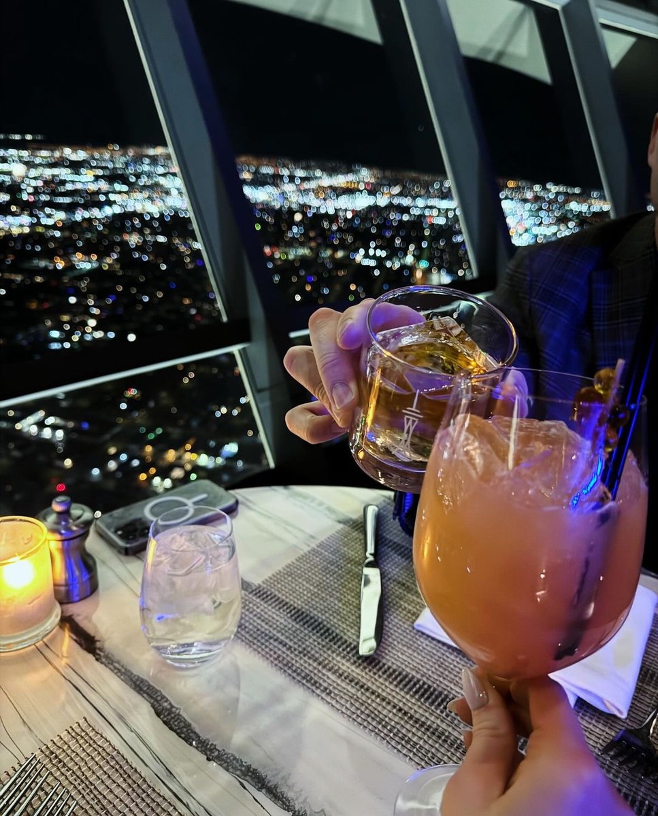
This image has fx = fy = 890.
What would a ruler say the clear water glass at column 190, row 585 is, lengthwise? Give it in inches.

4.2 in.

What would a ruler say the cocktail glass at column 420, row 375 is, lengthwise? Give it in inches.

4.9 in.

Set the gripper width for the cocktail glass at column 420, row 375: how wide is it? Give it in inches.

3.3 in.

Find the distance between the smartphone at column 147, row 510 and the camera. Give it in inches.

30.0 in.

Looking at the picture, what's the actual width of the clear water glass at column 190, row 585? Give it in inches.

2.5 in.

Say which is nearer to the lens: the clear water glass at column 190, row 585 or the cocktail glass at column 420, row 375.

The cocktail glass.

